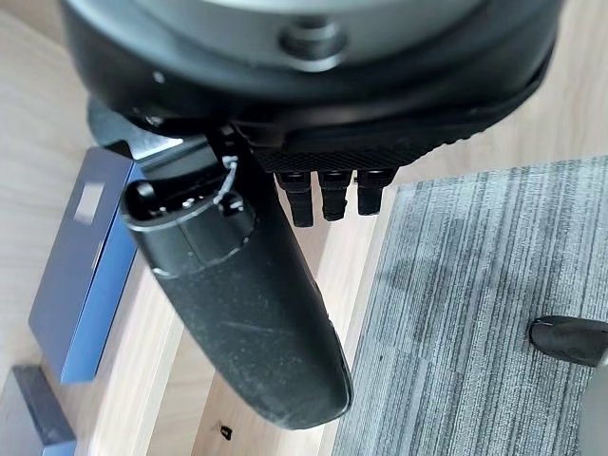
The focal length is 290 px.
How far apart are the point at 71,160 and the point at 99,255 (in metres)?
0.243

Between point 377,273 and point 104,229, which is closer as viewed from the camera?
point 104,229

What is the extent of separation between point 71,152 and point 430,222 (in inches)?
26.23

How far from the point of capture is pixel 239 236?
0.066 meters

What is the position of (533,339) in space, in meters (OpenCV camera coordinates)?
(0.377, 0.168, 0.469)

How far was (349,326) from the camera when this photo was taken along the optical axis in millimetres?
582

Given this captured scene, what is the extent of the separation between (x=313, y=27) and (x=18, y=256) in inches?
23.69

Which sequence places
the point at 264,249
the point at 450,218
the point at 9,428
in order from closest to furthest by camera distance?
1. the point at 264,249
2. the point at 9,428
3. the point at 450,218

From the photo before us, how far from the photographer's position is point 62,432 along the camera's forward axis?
0.357 m

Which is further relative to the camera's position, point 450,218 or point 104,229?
point 450,218

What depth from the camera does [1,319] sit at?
44.0cm

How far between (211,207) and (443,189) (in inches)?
25.01

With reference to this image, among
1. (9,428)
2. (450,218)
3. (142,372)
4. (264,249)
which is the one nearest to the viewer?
(264,249)

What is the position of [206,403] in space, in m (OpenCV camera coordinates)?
(-0.233, 0.400, 0.692)

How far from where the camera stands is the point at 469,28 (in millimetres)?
44

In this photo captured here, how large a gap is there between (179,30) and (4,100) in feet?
1.959

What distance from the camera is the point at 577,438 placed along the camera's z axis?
1.372ft

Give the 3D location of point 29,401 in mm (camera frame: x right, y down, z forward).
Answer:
(-386, 232, 397)

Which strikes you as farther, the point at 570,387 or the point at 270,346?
the point at 570,387

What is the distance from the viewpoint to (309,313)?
0.086 m

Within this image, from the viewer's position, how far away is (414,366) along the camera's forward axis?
1.841 feet

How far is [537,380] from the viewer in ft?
1.513

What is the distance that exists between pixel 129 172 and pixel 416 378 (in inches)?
23.19
